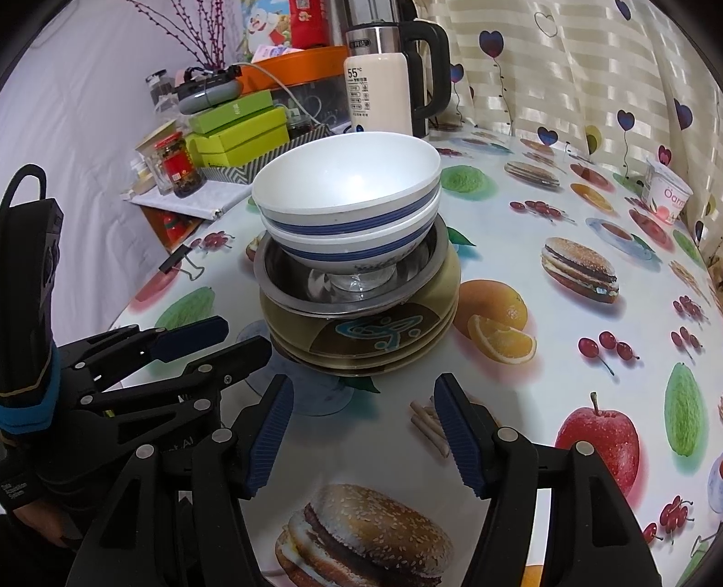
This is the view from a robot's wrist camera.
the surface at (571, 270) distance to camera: 21.5 cm.
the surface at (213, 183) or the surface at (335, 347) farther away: The surface at (213, 183).
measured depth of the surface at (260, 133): 44.0 cm.
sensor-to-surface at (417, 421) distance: 15.5 cm.
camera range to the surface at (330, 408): 16.8 cm.
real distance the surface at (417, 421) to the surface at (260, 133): 52.4 cm.
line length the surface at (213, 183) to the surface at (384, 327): 51.5 cm.
